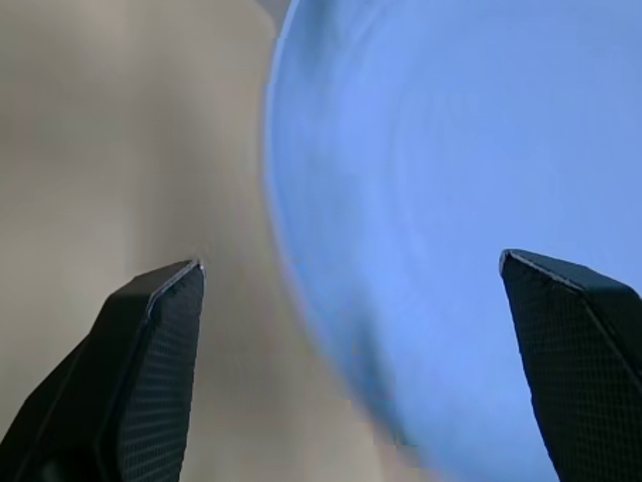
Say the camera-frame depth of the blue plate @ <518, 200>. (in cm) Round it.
around 16 centimetres
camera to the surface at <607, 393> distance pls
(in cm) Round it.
around 7 centimetres
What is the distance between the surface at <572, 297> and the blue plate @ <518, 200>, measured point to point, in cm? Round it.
around 9 centimetres
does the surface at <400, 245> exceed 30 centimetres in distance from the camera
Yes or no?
no
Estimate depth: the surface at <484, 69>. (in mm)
around 168 millimetres
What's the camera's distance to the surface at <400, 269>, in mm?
around 154 millimetres
